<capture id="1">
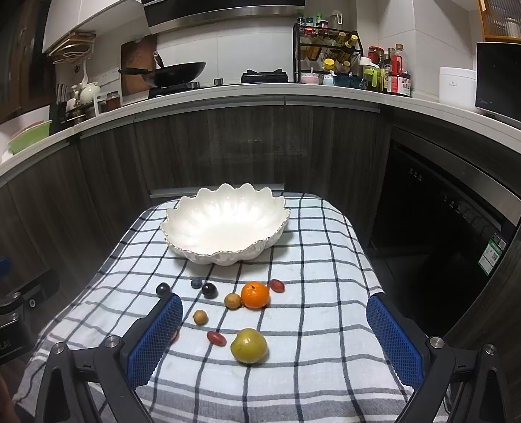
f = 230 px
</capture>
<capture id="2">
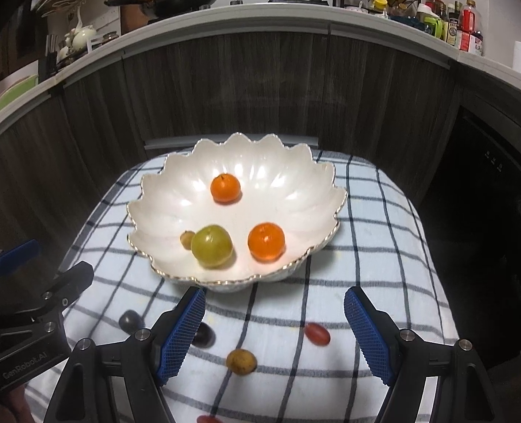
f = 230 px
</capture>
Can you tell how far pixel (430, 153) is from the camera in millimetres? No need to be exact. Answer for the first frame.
478
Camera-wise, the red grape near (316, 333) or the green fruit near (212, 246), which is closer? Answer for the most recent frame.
red grape
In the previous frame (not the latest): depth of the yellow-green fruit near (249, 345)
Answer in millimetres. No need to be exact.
244
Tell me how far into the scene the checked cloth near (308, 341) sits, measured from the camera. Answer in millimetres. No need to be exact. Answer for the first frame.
278
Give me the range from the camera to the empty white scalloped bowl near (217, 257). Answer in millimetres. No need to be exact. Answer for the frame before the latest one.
381
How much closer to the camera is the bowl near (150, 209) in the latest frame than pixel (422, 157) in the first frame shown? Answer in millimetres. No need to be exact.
231
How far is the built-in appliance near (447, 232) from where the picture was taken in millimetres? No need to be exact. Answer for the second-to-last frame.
427
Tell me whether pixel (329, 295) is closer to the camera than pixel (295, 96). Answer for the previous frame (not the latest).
yes
